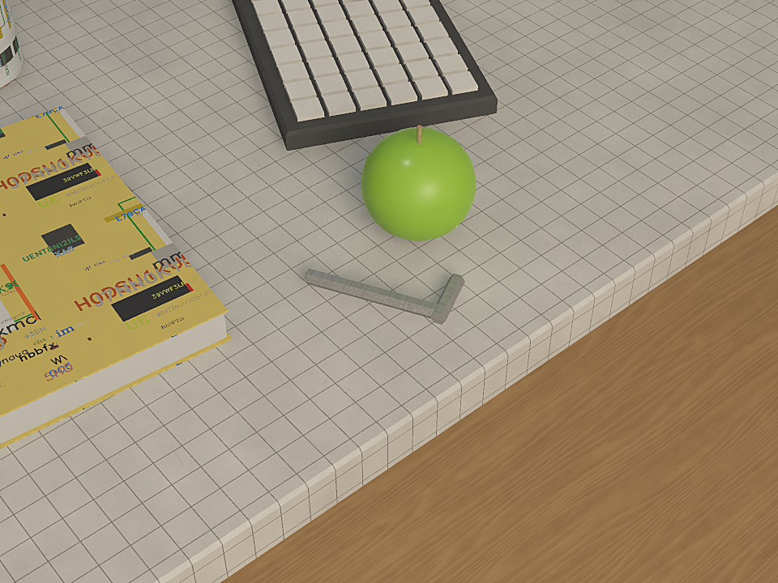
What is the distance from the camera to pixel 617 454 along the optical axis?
5.139ft

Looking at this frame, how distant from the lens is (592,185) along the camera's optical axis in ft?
2.275

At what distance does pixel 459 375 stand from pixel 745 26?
365 mm

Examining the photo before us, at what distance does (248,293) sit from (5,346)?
4.89 inches

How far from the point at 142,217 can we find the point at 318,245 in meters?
0.094

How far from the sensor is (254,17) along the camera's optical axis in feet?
2.594

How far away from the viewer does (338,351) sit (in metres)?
0.604

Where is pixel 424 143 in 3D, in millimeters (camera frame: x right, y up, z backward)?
(18, 76, -630)

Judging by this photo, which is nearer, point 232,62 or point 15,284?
point 15,284

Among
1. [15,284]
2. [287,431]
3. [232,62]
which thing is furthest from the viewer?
[232,62]

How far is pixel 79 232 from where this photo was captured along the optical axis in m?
0.635

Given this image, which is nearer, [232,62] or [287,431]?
[287,431]

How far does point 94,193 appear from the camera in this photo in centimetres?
65.7

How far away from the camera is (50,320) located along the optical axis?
590 millimetres

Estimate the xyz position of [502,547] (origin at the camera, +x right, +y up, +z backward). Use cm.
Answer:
(13.6, -30.9, -146.8)

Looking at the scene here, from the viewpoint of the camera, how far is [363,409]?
57.8 centimetres

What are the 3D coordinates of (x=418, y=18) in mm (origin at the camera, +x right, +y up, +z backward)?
(19, 176, -784)

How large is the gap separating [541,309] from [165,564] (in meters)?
0.229

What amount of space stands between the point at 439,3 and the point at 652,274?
253mm

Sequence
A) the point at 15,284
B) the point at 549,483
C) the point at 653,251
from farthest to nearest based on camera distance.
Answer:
the point at 549,483 → the point at 653,251 → the point at 15,284

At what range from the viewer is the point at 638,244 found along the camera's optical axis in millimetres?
659

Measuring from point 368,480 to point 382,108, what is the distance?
0.242 meters
